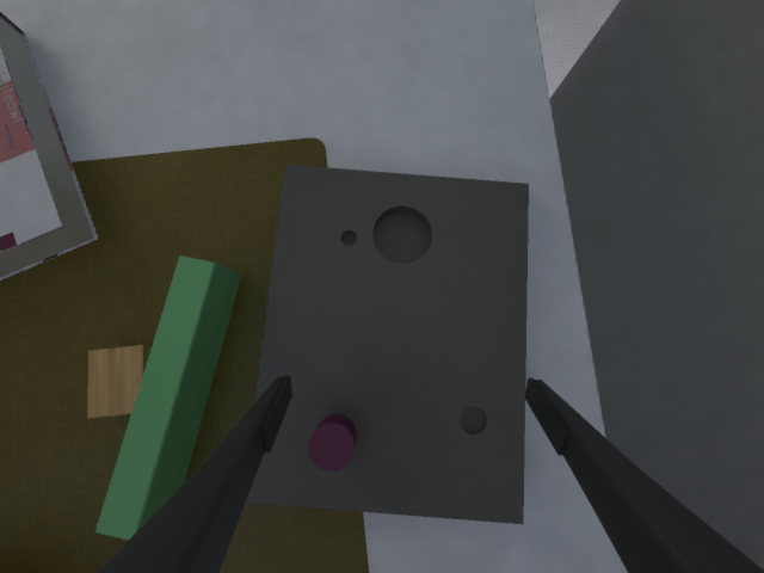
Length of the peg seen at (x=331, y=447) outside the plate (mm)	21
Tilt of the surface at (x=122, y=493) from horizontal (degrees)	0
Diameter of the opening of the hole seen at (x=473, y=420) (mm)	16
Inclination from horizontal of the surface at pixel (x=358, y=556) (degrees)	0
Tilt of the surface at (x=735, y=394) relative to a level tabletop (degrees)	90
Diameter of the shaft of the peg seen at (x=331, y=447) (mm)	24
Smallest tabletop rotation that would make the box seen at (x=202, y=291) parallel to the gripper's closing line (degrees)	79
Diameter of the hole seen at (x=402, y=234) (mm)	38
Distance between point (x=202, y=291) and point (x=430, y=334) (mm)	131
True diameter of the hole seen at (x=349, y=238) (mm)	10
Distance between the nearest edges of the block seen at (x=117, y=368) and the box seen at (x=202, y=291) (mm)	5
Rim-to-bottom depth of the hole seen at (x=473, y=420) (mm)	5
